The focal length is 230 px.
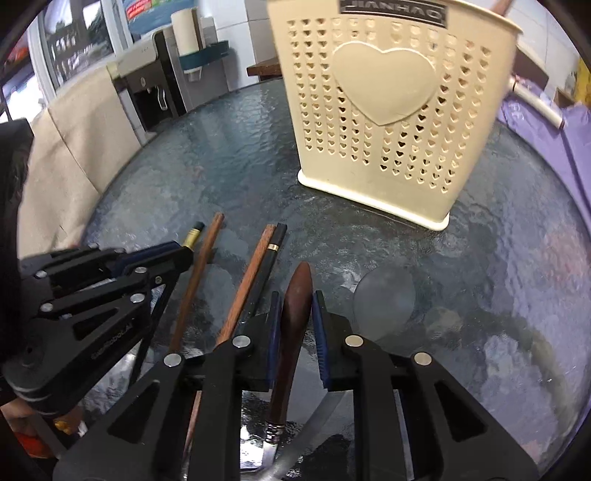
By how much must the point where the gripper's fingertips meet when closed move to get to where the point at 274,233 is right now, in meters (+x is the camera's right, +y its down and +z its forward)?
(-0.016, -0.040, 0.030)

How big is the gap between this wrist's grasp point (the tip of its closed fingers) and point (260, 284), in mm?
26

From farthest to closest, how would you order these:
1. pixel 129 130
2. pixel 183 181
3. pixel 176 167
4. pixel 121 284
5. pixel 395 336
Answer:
pixel 129 130
pixel 176 167
pixel 183 181
pixel 395 336
pixel 121 284

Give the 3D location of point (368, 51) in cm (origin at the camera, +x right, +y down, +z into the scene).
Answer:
(3.7, -9.5, 8.2)

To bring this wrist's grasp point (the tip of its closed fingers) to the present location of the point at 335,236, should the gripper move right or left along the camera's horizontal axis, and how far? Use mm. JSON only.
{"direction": "right", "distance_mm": 27}

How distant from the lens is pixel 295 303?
115 mm

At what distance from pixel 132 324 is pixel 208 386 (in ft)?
0.17

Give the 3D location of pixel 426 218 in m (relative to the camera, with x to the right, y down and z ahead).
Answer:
(0.099, -0.016, 0.152)

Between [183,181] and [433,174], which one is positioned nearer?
[433,174]

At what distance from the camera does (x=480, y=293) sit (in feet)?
0.39

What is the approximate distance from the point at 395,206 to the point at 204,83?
862mm

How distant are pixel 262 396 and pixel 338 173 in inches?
6.31

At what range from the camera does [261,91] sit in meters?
0.39

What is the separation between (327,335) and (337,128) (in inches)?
4.88

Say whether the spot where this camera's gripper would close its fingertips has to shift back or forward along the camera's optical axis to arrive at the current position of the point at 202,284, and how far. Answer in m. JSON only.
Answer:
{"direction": "forward", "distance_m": 0.019}

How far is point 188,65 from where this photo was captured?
20.24 inches

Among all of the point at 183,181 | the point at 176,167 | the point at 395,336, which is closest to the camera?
the point at 395,336

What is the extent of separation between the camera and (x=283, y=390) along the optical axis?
9.6 cm

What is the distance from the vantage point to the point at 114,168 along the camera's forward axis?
72.7 centimetres

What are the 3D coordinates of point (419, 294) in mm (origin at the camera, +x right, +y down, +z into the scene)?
(79, 36, 127)

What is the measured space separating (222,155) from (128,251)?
150 millimetres

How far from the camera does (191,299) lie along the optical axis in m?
0.14

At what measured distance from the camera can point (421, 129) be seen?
0.11 metres

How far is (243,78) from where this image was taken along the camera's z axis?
28.51 inches

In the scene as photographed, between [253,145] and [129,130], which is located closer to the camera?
[253,145]

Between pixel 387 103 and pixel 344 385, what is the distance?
0.439 ft

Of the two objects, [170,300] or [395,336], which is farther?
[170,300]
